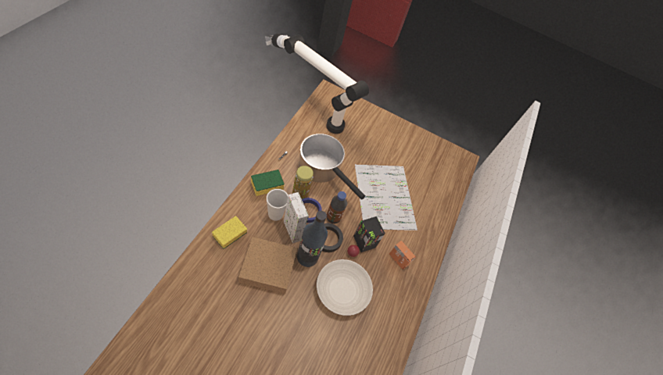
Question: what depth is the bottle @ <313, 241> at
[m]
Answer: 1.20

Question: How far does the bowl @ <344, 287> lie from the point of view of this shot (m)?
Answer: 1.34

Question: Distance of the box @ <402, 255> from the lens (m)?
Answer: 1.37

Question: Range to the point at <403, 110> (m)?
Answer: 2.75

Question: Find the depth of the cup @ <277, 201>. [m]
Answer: 1.42

